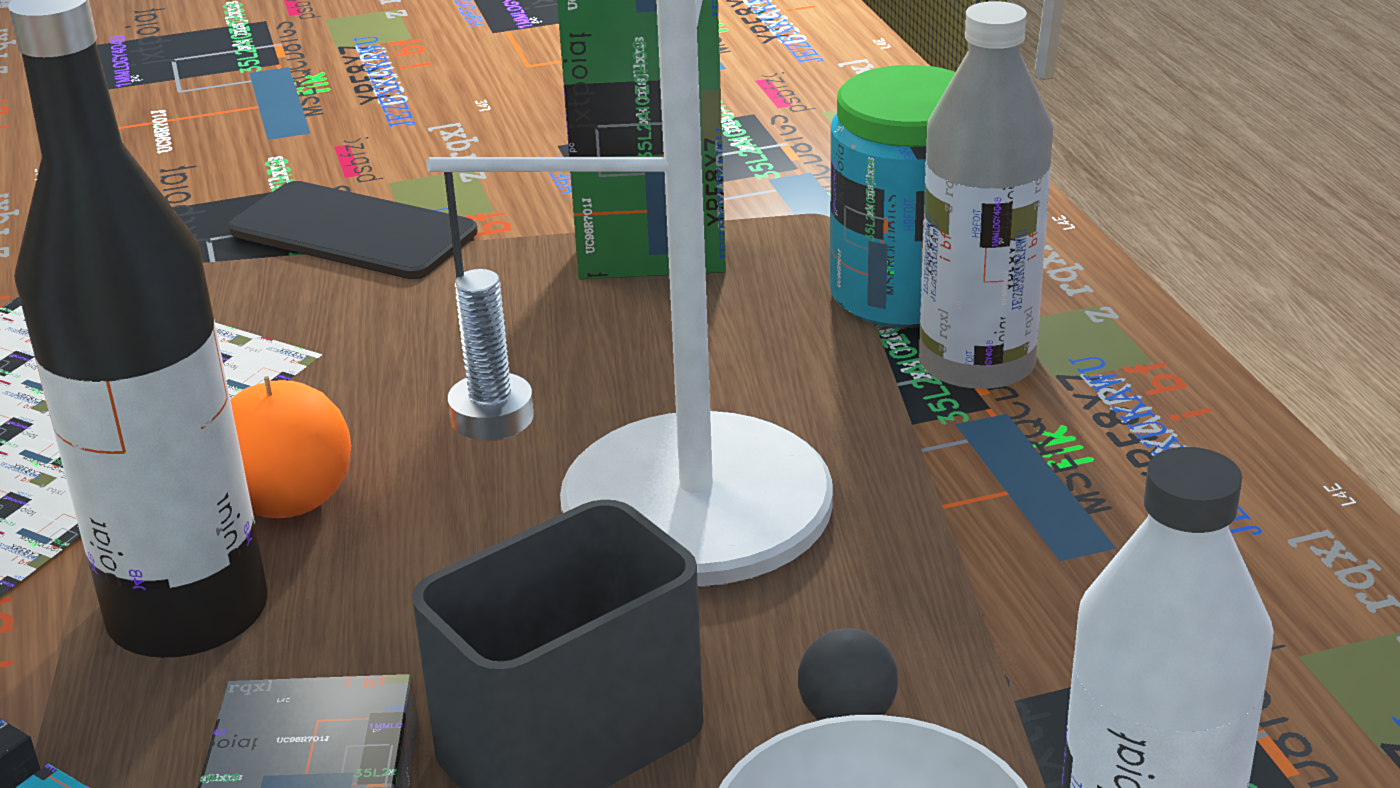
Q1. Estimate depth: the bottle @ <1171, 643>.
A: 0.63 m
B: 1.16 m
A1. A

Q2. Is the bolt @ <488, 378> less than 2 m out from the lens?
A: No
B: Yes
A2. B

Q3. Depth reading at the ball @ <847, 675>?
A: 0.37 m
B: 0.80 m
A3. B

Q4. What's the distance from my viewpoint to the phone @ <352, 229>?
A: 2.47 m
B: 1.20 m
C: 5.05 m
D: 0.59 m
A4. B

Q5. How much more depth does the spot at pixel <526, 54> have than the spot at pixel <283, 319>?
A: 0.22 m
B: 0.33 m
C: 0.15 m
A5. B

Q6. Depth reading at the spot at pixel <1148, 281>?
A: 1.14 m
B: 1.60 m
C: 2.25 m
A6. A

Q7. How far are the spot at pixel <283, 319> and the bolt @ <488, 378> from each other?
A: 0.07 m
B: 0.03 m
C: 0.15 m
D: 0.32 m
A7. D

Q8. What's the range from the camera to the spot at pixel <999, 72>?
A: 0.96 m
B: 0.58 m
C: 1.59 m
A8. A

